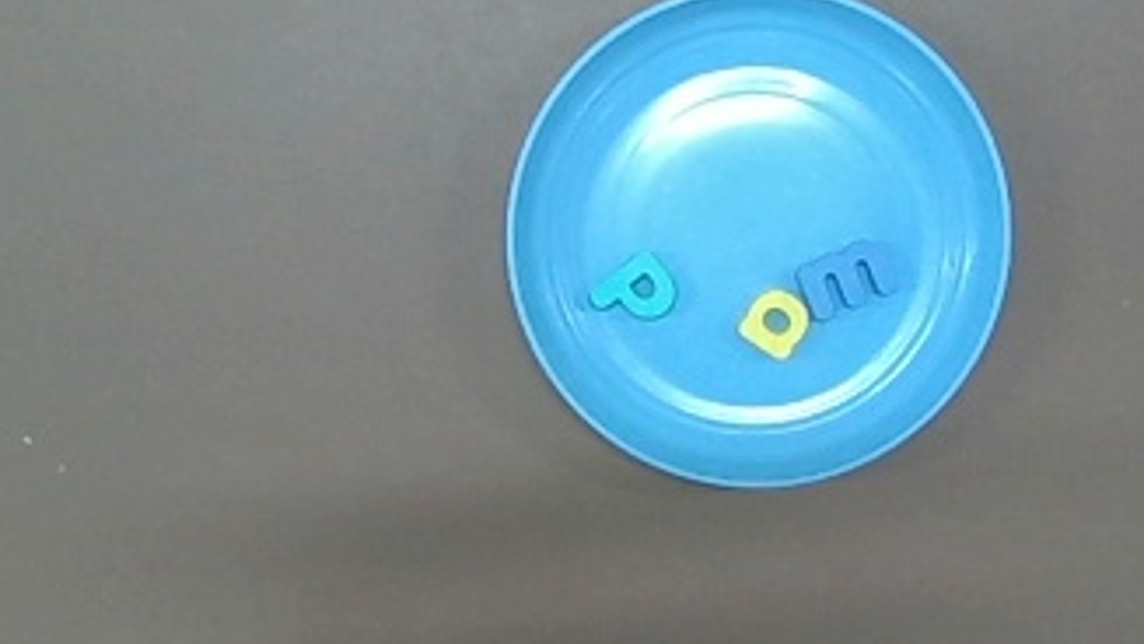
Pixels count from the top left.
- Please report the distance between the lens and the blue plate @ (764, 232). [cm] Answer in a sentence.
- I'd estimate 54.8 centimetres.
- Planning a pinch grasp on the blue plate @ (764, 232): how wide is it? [cm] Tell me briefly.
- Something like 19.5 centimetres.
